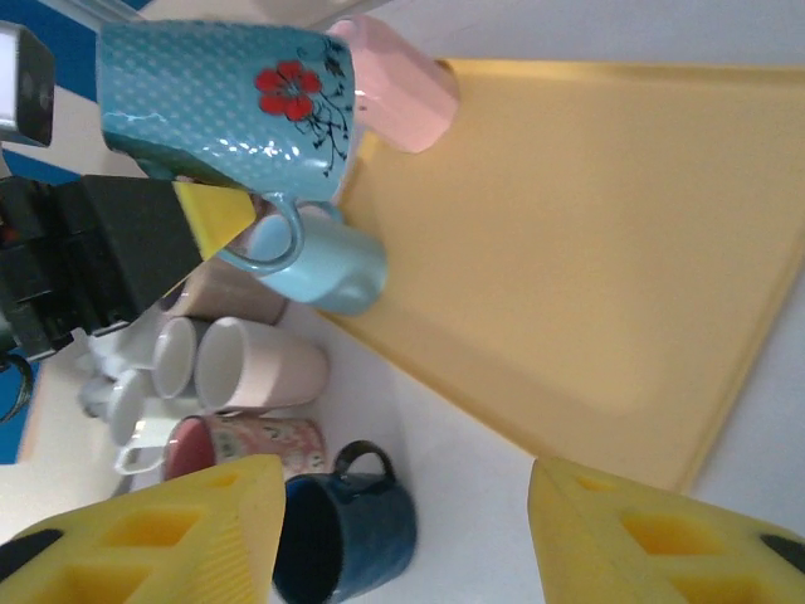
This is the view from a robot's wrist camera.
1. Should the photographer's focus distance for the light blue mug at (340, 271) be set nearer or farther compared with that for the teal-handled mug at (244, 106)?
farther
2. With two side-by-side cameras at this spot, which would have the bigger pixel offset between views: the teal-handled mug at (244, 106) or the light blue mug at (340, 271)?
the teal-handled mug
